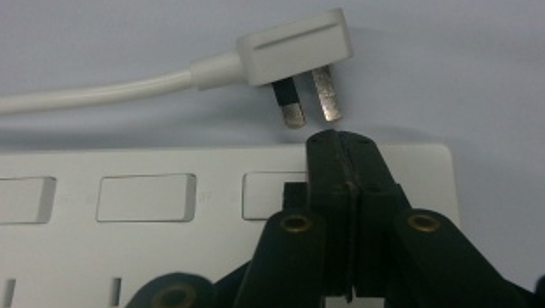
How far off is pixel <314, 191> from whoever took this picture? Roughly is fine. Say it as you would aloud. eight centimetres
What's the distance to pixel <62, 172> from the camera position? Roughly is fine. Say it as you would aloud. twelve centimetres
Depth of pixel <106, 56> from the viewer? Roughly is fine. Say it as you would aloud. sixteen centimetres
Which of these is closer to the viewer: pixel <326, 198> or pixel <144, 249>? pixel <326, 198>
Say the depth of pixel <121, 151>. Roughly is fine. Say it as you would aloud. twelve centimetres
Tell me how far into the scene pixel <188, 186> sits, measured from the camera. Roughly is fine. Say it as you would aloud. twelve centimetres
